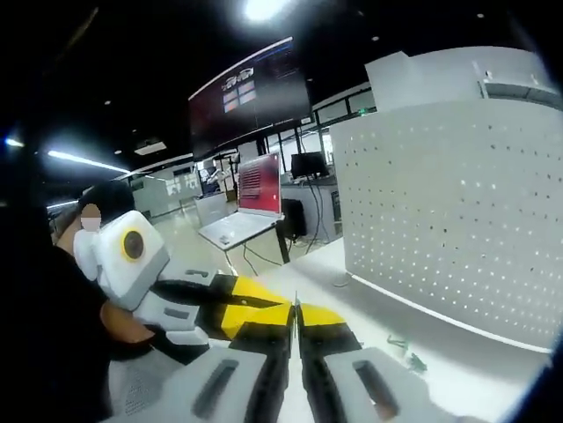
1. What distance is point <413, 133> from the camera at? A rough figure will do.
22 cm.
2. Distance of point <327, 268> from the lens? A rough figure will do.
52 cm.
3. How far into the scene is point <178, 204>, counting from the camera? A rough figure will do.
488 cm.
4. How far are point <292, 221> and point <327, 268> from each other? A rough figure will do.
211 cm.
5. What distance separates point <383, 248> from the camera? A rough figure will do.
34 cm.
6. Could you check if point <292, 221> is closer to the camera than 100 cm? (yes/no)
No.
